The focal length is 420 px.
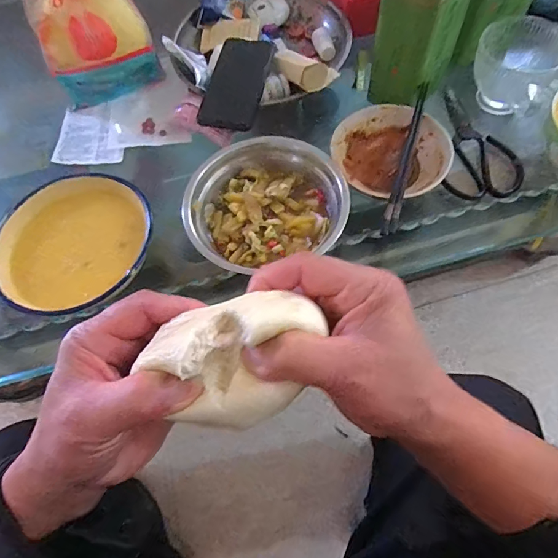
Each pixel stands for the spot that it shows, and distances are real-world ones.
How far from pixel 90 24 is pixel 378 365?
57.2 centimetres

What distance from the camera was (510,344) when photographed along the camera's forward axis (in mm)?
867

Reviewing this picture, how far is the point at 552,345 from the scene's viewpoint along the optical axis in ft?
2.775

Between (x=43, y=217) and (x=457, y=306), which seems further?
(x=457, y=306)

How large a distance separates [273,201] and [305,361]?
31.5cm

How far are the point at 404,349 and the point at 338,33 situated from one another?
557 mm

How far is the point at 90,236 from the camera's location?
1.479 ft

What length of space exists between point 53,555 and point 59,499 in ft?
0.149

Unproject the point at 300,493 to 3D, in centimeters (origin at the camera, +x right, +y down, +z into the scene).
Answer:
(4.1, 40.0, 77.4)

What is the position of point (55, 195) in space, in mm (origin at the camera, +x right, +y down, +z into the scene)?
(-247, -93, 458)

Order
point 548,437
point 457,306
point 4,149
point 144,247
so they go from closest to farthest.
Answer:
1. point 144,247
2. point 4,149
3. point 548,437
4. point 457,306

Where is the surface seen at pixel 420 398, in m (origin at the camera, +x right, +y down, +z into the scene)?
(0.073, 0.062, 0.215)

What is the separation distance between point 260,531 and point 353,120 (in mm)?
709

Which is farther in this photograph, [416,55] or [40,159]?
[40,159]

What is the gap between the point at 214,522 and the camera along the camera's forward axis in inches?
29.99

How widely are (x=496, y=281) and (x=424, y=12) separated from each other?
2.101 ft

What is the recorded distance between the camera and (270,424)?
2.659 feet

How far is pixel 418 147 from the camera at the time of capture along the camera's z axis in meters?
0.514

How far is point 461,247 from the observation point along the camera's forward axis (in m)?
0.749

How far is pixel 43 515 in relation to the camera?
23.8 cm

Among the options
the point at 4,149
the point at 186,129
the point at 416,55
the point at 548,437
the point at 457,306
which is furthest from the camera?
the point at 457,306

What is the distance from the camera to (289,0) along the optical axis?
0.646 m
